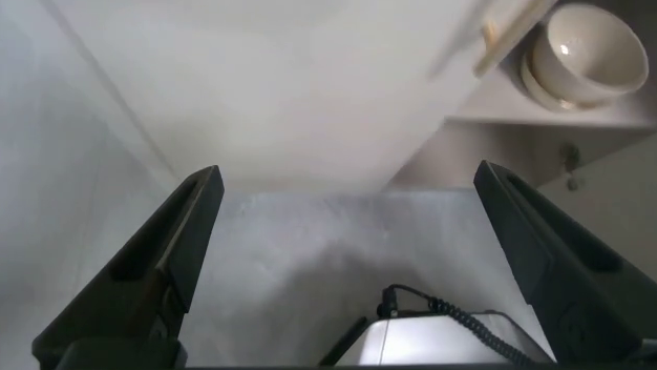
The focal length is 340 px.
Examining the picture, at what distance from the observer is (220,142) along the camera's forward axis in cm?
45.9

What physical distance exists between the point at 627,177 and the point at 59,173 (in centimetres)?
82.1

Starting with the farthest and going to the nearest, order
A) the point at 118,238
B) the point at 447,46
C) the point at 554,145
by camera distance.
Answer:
1. the point at 554,145
2. the point at 118,238
3. the point at 447,46

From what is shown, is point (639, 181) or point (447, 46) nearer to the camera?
point (447, 46)

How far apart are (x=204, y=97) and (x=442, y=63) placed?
9.70 inches

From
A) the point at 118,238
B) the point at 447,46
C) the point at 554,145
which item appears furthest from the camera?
the point at 554,145

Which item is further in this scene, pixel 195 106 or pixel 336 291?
pixel 336 291

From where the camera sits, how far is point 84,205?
0.39 metres

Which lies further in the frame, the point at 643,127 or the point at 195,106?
the point at 643,127

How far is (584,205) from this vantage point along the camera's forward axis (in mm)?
661

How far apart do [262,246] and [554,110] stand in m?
0.61

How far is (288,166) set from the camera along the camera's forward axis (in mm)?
556

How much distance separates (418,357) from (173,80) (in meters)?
0.51

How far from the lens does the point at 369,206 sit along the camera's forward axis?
84.9cm

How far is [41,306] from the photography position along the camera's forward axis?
0.32 m

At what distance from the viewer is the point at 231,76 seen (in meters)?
0.33

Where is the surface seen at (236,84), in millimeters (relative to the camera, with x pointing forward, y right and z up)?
(344, -93, 101)

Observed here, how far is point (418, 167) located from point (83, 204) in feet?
1.97

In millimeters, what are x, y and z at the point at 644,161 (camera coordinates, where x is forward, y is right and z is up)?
(555, 516, 38)

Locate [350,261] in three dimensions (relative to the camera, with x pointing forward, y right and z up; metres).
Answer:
(0.799, 0.050, -0.179)

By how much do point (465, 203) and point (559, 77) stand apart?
1.531 feet

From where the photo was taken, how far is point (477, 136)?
2.607 ft

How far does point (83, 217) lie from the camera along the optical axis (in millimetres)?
383
